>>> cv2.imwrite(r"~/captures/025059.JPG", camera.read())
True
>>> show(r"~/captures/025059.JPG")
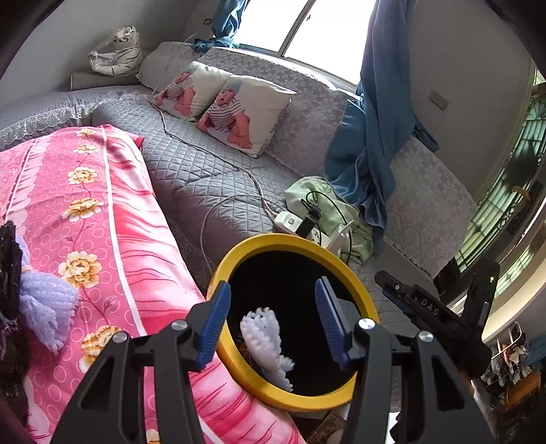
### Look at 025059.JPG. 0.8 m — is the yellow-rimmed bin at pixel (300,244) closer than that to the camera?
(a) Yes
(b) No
(a)

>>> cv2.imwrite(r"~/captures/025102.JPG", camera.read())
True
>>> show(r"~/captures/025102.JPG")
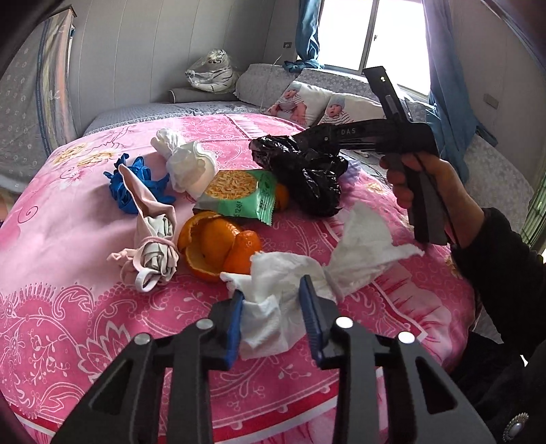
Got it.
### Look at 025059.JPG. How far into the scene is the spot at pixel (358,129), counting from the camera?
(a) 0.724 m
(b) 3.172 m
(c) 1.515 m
(a)

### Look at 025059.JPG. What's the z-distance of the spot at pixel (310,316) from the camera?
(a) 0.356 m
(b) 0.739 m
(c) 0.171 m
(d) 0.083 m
(a)

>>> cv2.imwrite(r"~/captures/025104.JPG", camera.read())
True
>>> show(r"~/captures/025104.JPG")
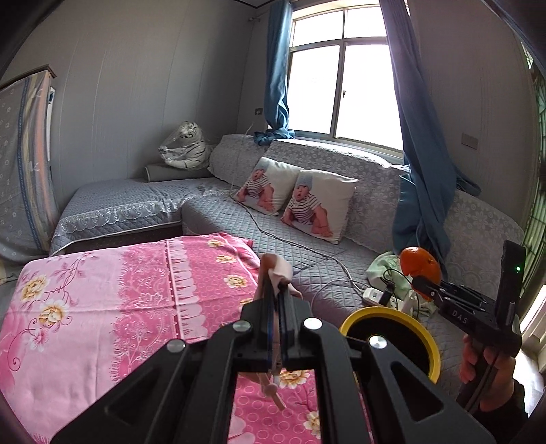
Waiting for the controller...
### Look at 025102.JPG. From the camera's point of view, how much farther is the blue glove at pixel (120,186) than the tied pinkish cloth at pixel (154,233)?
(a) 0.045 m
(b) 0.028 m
(a)

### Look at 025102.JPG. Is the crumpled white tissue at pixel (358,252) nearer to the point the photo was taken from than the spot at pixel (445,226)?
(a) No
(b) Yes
(b)

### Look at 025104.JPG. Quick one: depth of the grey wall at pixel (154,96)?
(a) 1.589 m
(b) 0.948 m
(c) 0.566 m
(a)

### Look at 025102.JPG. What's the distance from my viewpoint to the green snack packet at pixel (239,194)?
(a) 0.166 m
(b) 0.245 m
(a)

